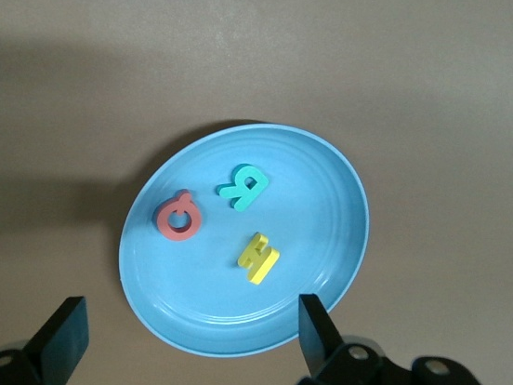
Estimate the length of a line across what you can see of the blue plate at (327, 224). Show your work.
Actual size ≈ 19.3 cm
Opposite edges: (139, 319), (347, 159)
Size in pixels = √((347 - 139)² + (319 - 159)²) = 262 px
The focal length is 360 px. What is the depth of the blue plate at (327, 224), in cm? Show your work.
Distance from the camera = focal length × actual size / size in pixels = 360 × 19.3 / 262 = 26.5 cm
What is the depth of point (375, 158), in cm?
29.7
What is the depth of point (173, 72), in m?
0.239
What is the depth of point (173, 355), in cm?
30.9
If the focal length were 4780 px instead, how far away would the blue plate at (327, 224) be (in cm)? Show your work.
Distance from the camera = focal length × actual size / size in pixels = 4780 × 19.3 / 262 = 352.1 cm
